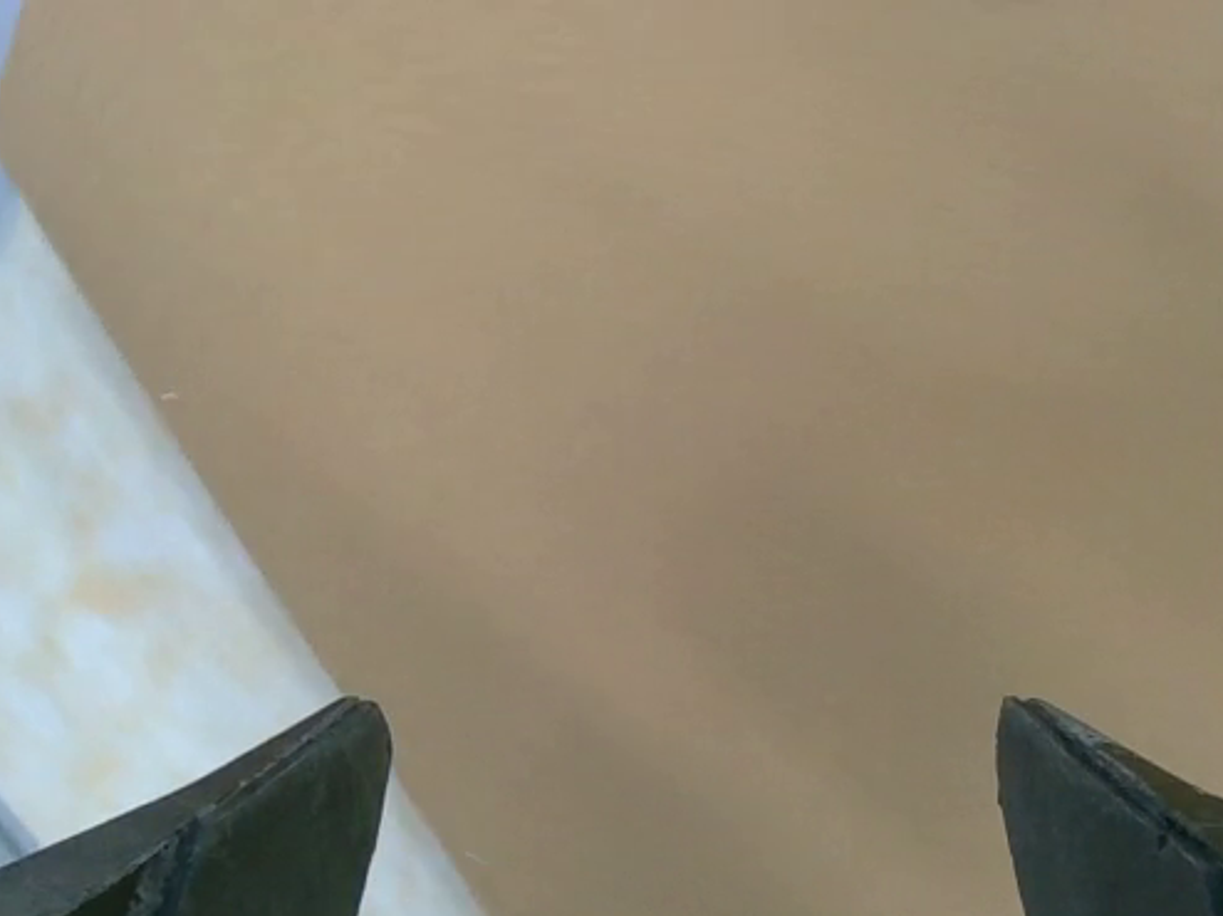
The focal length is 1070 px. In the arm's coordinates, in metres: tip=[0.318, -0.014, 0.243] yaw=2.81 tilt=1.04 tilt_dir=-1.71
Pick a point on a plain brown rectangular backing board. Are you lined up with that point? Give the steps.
Plain brown rectangular backing board: at (800, 370)
Spot straight below the gripper: (824, 737)
Offset right in the picture ~ 0.000 m
Offset up in the picture ~ 0.079 m
Picture right, in the arm's axes = (cos(yaw), sin(yaw)) = (cos(2.81), sin(2.81)) = (-0.946, 0.326)
Picture up, in the arm's axes = (-sin(yaw), cos(yaw)) = (-0.326, -0.946)
Move = offset right * picture right + offset up * picture up = 0.000 * (-0.946, 0.326) + 0.079 * (-0.326, -0.946) = (-0.026, -0.075) m
Target = tip + move = (0.318, -0.014) + (-0.026, -0.075) = (0.292, -0.089) m
Length of the move = sqrt((-0.026)**2 + (-0.075)**2) = 0.079 m
Lined up (within 0.02 m)? 0.079 >= 0.02, so no
